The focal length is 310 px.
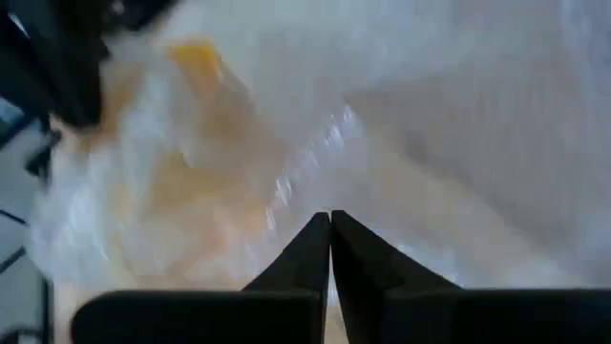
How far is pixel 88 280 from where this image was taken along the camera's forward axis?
24.6cm

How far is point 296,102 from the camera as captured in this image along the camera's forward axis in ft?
0.792

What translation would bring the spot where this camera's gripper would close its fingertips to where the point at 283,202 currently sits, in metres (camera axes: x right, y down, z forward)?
(-0.024, 0.000, 0.093)

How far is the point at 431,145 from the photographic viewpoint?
0.578ft

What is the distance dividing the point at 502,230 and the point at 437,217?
0.028 m

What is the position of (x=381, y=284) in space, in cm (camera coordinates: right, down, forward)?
(1.5, 2.1, 5.9)

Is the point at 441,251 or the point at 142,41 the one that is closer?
the point at 441,251

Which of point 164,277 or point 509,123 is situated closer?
point 509,123

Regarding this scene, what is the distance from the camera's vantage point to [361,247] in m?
0.075

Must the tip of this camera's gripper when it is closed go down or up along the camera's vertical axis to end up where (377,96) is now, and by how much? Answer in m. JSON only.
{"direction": "up", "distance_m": 0.071}

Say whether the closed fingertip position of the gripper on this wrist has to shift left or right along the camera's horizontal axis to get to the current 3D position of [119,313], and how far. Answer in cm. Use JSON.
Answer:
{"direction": "left", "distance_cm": 3.1}

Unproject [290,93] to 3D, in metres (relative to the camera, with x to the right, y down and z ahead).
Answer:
(-0.011, -0.064, 0.250)

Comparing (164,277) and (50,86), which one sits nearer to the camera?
(50,86)

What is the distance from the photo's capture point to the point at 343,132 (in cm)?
20.8

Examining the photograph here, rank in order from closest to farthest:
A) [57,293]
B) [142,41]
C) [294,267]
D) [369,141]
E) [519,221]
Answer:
[294,267] < [519,221] < [369,141] < [57,293] < [142,41]

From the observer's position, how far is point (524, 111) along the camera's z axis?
162 mm

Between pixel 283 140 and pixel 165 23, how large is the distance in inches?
12.75

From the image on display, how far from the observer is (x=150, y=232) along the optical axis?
0.242m

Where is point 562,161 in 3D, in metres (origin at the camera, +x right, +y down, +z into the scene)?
(0.121, -0.005, 0.144)

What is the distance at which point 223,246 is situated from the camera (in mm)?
206

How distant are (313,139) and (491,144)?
0.107 metres

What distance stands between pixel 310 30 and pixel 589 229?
24.3cm

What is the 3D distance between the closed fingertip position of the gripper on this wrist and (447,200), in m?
0.080

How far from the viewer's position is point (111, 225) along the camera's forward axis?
0.881ft

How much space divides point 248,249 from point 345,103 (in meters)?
0.119

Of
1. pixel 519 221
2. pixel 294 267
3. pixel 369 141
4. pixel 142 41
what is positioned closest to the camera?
pixel 294 267

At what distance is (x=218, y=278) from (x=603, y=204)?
0.200 m
